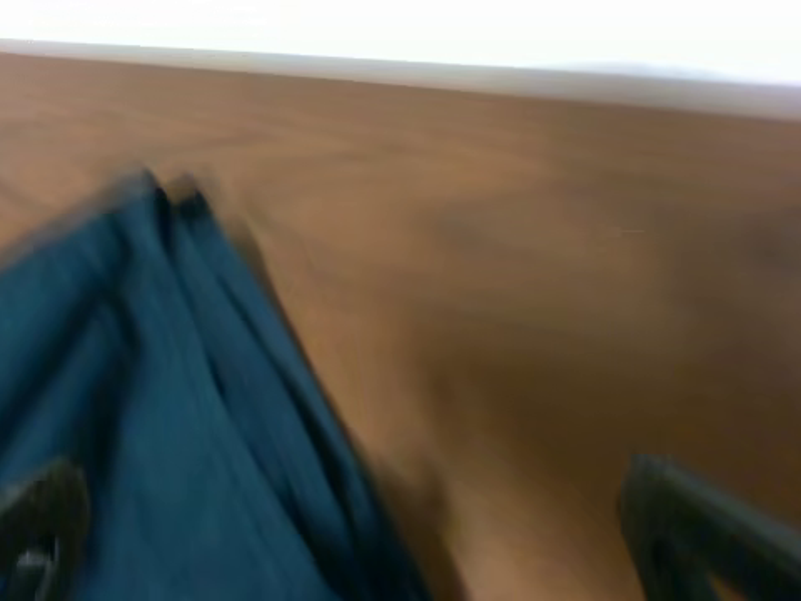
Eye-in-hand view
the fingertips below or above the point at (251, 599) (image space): above
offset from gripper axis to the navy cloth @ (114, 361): left: 11 cm, down: 6 cm
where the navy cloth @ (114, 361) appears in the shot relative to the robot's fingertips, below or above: above
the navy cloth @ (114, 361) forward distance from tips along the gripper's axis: 15 cm
